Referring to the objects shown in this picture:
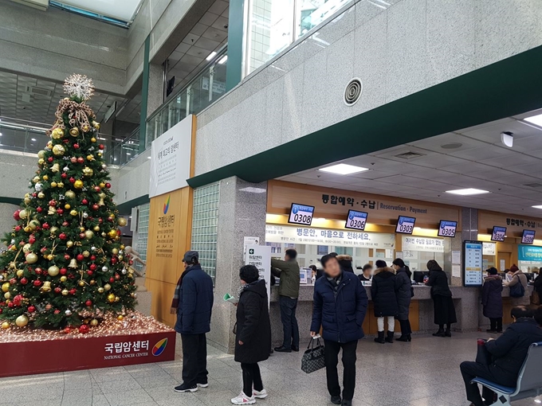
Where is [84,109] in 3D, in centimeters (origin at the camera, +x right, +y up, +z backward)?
(-280, 140, -635)

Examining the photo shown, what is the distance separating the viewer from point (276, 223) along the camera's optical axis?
25.6 ft

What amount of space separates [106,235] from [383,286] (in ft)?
15.7

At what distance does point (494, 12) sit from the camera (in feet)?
9.42

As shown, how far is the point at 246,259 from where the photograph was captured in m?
6.36

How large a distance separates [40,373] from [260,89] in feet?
14.7

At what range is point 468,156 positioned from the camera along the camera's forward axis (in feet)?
17.9

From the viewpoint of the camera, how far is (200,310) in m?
4.52

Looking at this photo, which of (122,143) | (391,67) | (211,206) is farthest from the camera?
(122,143)

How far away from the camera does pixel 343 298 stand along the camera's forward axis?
4.11 metres

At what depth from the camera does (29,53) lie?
1387 cm

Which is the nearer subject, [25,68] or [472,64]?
[472,64]

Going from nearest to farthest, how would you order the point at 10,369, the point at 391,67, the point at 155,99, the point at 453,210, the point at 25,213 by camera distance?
the point at 391,67 < the point at 10,369 < the point at 25,213 < the point at 453,210 < the point at 155,99

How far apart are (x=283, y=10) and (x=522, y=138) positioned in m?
3.41

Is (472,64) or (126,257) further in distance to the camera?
(126,257)

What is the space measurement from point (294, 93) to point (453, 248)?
6677 mm

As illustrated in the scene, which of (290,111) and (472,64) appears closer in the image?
(472,64)

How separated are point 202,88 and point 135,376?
204 inches

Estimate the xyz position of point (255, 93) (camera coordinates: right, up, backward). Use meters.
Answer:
(-0.22, 1.54, -5.95)

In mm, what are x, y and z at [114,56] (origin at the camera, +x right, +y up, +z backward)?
(-5651, 5306, -15281)

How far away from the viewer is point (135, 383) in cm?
476

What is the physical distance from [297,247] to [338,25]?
5353 mm

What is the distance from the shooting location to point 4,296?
5613mm
